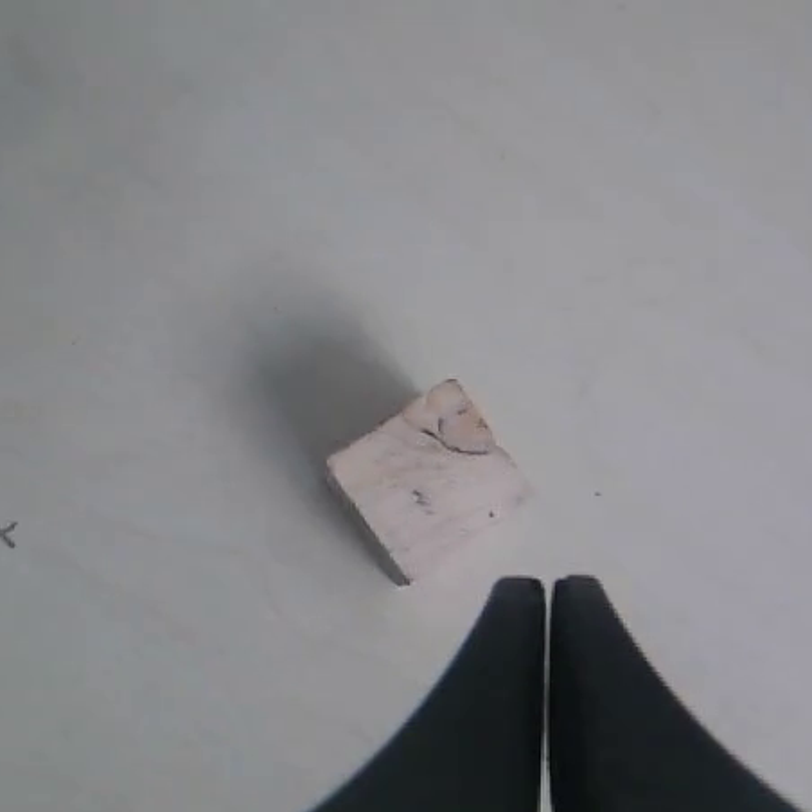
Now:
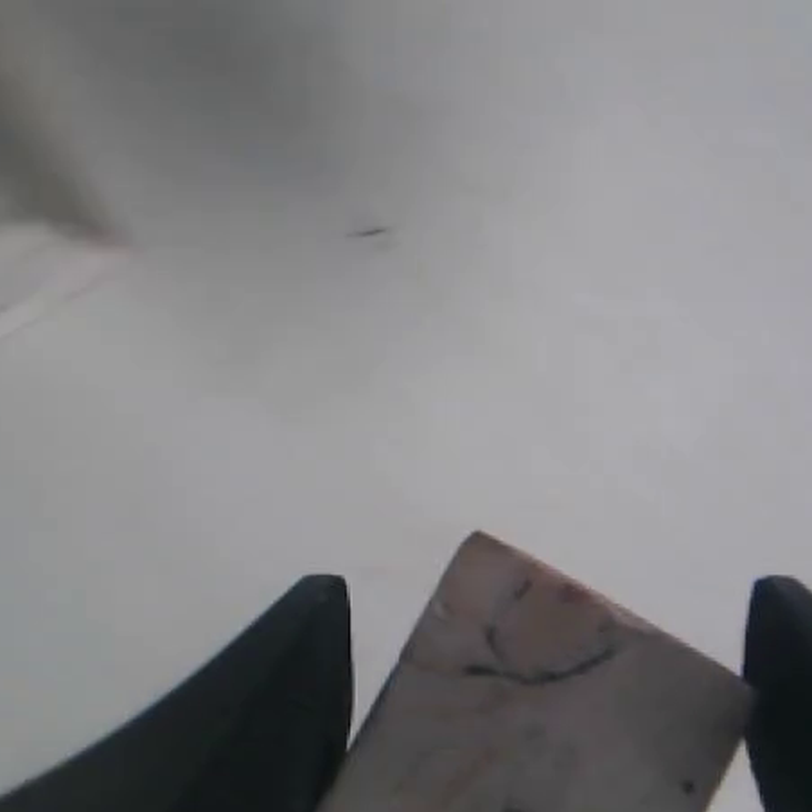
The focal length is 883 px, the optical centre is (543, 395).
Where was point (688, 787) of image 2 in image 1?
moved
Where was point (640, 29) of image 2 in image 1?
[225, 299]
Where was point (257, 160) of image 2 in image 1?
out of view
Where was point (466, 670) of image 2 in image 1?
moved
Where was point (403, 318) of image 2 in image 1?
[64, 594]
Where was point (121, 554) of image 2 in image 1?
out of view
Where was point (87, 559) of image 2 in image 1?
out of view
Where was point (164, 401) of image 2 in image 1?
out of view
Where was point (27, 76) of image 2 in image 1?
out of view
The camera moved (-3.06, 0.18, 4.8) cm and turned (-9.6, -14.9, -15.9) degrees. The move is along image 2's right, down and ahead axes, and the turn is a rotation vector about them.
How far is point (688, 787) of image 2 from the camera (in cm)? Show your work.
In image 1: it moved, so can't triangulate
Depth by eye ≈ 10.0 cm
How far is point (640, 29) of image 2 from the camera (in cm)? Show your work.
In image 1: (225, 299)
Lens distortion: small
Corrected for the turn = (225, 299) rotated by (9.6, 14.9, 15.9) degrees = (515, 103)
Parallax in x = 515 - 640 = -125 px
Pixels from centre = 515 - 543 = -28 px
Depth = (focal length * move right - pixels from centre * move ahead) / parallax = (883 * (-3.06) - (-28) * 4.8) / (-125) = (-2701.98 - (-134.4)) / (-125) = -2567.58 / (-125) = 20.5 cm
